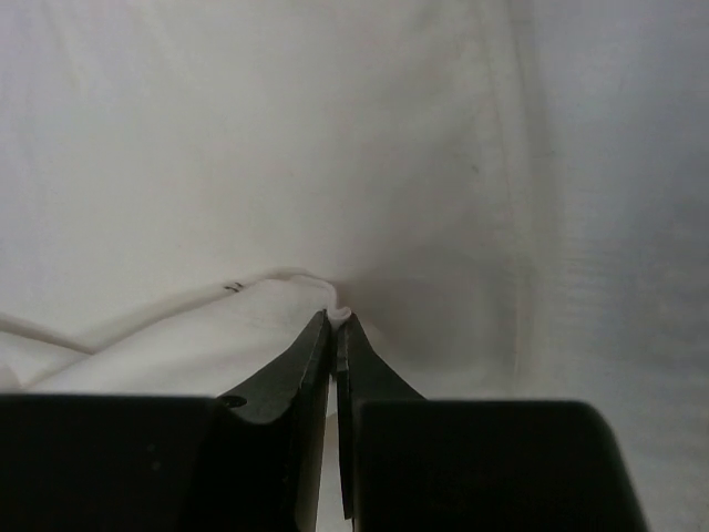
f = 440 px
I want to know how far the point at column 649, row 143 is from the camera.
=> ~9.9 cm.
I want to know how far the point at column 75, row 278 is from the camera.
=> ~19.5 cm.
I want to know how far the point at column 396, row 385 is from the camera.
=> ~8.6 cm.
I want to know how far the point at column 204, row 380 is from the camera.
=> ~18.8 cm.
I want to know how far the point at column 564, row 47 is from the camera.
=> ~9.6 cm.
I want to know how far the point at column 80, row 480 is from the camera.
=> ~3.1 cm.
